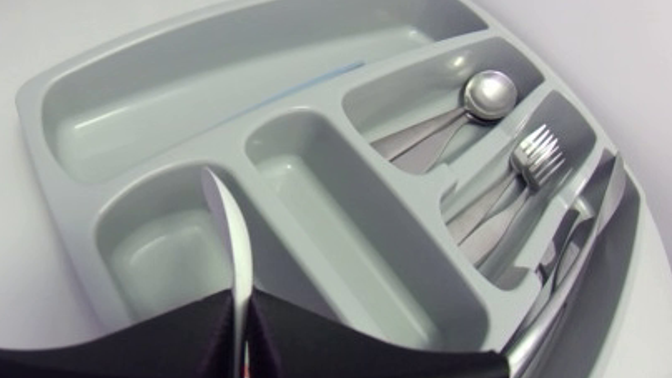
| farther from viewpoint the organizer seen at 195,92 vs the spot at 20,112 | the organizer seen at 195,92 |
| the spot at 546,325 camera distance | 178 mm |
| est. distance the organizer seen at 195,92 to the spot at 253,198 | 107 mm |
| depth separation the spot at 361,217 to the spot at 280,79 | 70 mm |
| closest between the spot at 336,260 and the spot at 253,198 | the spot at 253,198 |
| the spot at 105,30 distance from lens | 219 mm |
| the spot at 280,79 distance from the spot at 336,260 | 132 mm |
